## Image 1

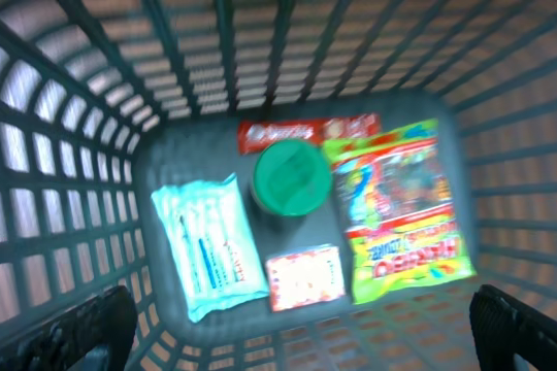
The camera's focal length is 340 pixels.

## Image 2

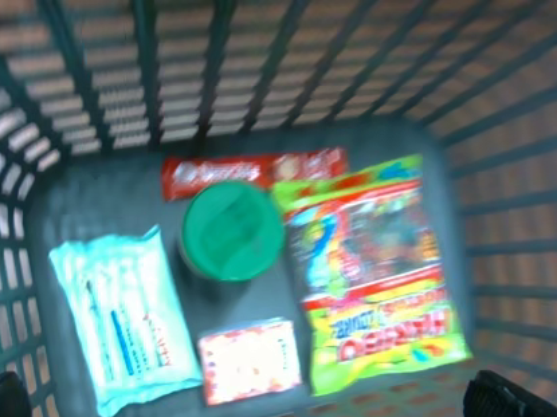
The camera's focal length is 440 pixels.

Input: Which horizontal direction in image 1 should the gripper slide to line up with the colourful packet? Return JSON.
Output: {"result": "right"}
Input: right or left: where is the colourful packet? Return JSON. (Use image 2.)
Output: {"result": "right"}
